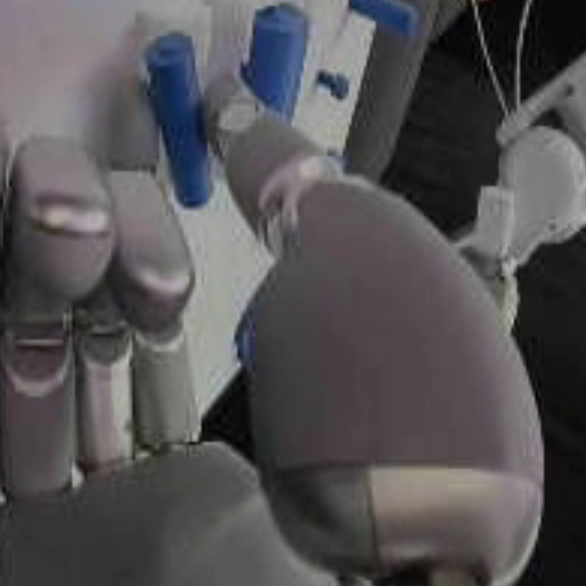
how far away is the surface at (49,52) from the surface at (293,79)
(Unit: metres) Just the number.

0.092

Need depth of the surface at (49,52) from the camera. (Unit: metres) Just the number.

0.085

How far is the surface at (479,94) from where the picture was taken, in metres? Just the number.

2.202

